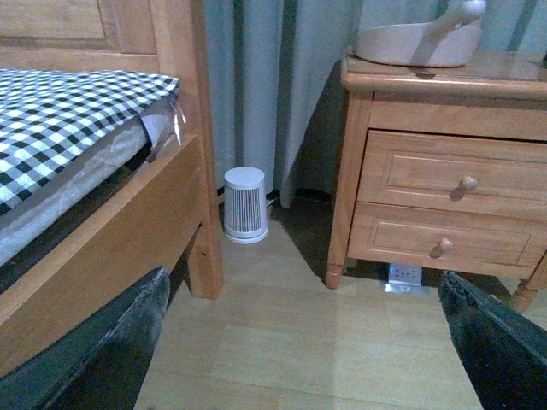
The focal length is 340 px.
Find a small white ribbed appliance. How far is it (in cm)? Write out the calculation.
Location: (244, 203)
Edge pixels: (245, 166), (245, 243)
Size in pixels = 243 - 166 = 77 px
True size ~ 22.2 cm
Depth = focal length * true size / size in pixels = 340 * 22.2 / 77 = 98.0 cm
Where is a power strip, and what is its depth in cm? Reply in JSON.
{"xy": [403, 275], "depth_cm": 79.6}
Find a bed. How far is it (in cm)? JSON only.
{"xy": [77, 111], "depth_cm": 32.4}
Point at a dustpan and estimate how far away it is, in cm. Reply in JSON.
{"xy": [420, 38], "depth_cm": 58.7}
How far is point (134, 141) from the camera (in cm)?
41.5
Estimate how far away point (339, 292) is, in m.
0.815
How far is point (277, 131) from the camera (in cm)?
93.4
